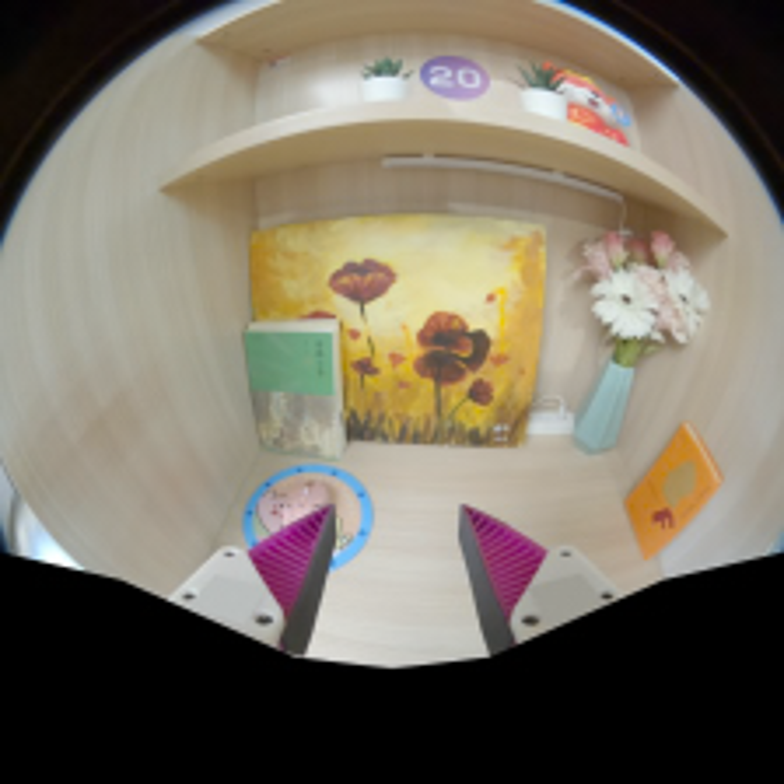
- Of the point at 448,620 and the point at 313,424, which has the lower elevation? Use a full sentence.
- Of the point at 448,620 and the point at 313,424, the point at 448,620 is lower.
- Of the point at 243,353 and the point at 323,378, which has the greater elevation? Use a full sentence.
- Of the point at 243,353 and the point at 323,378, the point at 243,353 is higher.
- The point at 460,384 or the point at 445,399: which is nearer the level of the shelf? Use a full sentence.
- Of the point at 460,384 and the point at 445,399, the point at 445,399 is lower.
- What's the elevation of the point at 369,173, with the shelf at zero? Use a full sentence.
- Relative to the shelf, the height of the point at 369,173 is 473 millimetres.
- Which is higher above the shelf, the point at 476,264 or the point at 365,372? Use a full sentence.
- Of the point at 476,264 and the point at 365,372, the point at 476,264 is higher.
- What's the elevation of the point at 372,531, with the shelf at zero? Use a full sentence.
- The point at 372,531 is 0 millimetres above the shelf.
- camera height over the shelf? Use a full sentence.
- The lens's height over the shelf is 415 millimetres.
